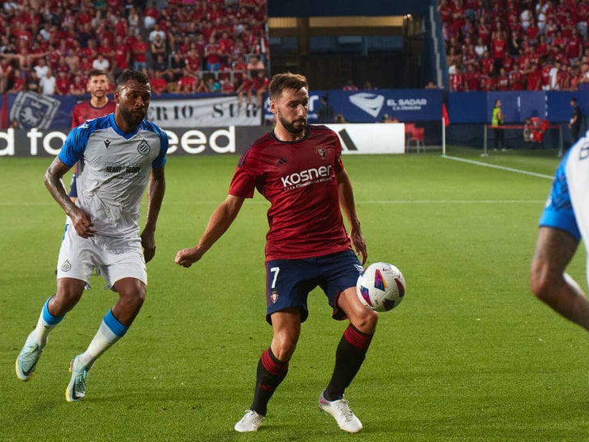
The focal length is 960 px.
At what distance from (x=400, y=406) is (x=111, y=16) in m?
33.5

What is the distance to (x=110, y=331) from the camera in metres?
6.12

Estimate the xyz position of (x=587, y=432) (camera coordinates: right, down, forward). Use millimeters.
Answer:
(1629, 1171, 5311)

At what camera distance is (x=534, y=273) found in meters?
2.83

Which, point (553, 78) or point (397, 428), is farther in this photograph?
point (553, 78)

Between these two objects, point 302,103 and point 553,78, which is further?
point 553,78

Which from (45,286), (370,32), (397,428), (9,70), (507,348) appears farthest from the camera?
(370,32)

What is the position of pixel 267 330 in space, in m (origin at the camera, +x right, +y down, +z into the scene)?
(-0.23, 0.91, 7.98)

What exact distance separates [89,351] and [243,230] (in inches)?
314

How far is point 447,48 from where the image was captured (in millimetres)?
37903

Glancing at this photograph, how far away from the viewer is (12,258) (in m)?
11.6

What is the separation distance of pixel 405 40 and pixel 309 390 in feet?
126

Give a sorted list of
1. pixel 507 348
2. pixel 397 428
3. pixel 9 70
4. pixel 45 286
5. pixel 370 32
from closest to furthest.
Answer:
pixel 397 428
pixel 507 348
pixel 45 286
pixel 9 70
pixel 370 32

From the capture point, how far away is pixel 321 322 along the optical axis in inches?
325

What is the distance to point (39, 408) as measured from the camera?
5896mm

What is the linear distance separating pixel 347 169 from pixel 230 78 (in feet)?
40.0

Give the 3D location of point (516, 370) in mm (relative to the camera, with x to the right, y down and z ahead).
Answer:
(1540, 1035, 6636)

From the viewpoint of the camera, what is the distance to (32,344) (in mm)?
6295

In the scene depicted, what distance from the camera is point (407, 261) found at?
36.8 ft

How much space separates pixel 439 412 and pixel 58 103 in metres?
28.5

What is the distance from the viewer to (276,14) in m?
40.4

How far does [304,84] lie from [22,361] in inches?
103
